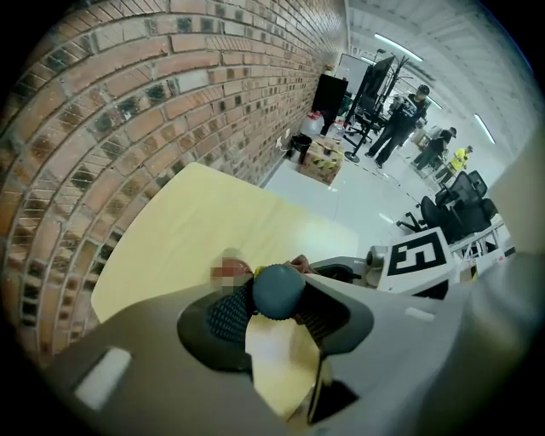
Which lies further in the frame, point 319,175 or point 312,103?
point 312,103

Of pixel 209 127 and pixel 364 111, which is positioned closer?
pixel 209 127

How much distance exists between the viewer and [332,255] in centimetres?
28.9

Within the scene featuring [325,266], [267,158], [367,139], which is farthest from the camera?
[367,139]

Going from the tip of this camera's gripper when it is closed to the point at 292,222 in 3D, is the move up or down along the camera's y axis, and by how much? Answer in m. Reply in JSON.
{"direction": "up", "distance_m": 0.030}

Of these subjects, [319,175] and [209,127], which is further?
[319,175]

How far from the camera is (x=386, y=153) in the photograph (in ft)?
5.780

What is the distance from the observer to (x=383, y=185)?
5.420 ft

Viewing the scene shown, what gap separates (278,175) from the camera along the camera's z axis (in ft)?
4.697

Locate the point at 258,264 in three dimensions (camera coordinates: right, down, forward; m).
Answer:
(-0.035, 0.109, 0.265)

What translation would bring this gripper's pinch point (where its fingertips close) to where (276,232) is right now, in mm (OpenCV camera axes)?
(-4, -7, 197)

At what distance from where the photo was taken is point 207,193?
1.133 ft

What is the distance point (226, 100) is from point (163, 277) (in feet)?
2.057

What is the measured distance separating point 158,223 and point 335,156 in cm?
157.9

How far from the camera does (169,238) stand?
0.268m

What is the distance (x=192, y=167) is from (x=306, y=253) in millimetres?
460

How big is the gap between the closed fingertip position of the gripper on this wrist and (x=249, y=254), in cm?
18.0

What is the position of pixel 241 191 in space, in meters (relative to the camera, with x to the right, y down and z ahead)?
(-0.095, -0.065, 0.360)

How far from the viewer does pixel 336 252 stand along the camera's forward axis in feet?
0.964

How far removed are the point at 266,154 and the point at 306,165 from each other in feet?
1.763

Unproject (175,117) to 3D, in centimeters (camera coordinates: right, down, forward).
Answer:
(-28.9, -28.4, 26.8)

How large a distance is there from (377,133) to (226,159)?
398.4 cm

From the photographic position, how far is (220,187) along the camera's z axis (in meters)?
0.360

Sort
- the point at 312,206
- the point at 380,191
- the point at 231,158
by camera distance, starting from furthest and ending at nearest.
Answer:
the point at 380,191
the point at 312,206
the point at 231,158

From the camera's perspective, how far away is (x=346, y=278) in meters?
0.151

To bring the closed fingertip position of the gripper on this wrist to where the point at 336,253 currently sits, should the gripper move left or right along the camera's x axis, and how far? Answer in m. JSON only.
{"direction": "right", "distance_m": 0.146}

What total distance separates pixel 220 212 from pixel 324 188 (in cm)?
135.2
